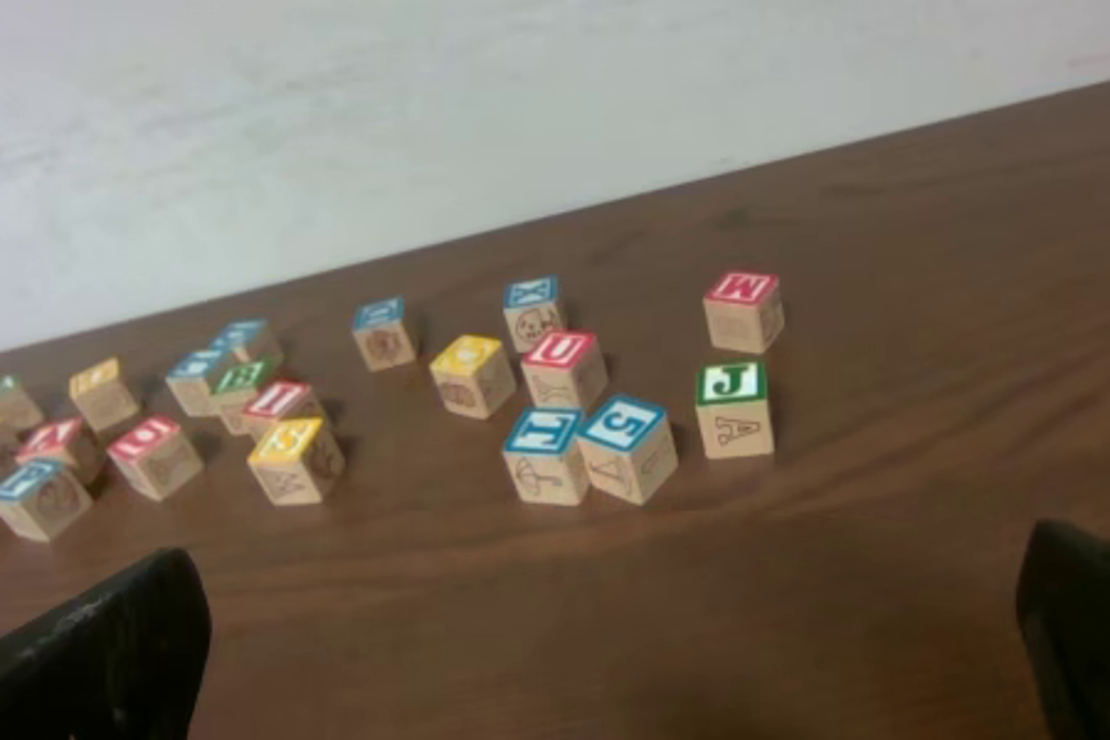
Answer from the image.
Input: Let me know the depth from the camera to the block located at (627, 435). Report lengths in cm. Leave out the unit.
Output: 33.5
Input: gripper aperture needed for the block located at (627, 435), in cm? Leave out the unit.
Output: 4.2
